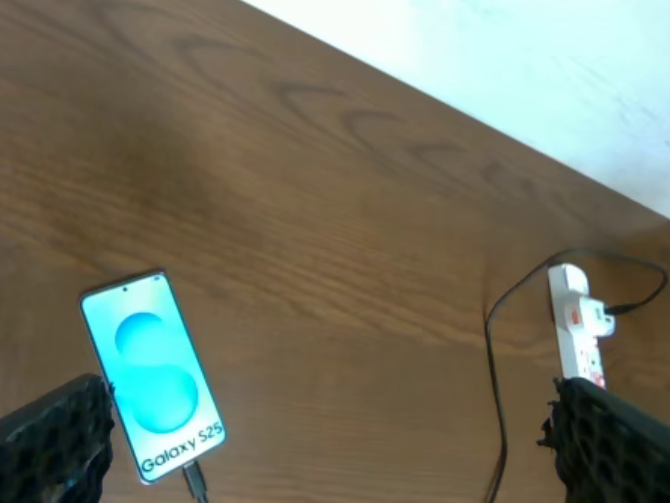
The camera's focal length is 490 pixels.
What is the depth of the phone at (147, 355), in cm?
37.3
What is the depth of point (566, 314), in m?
0.651
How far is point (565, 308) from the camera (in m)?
0.657
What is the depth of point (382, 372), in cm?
49.5
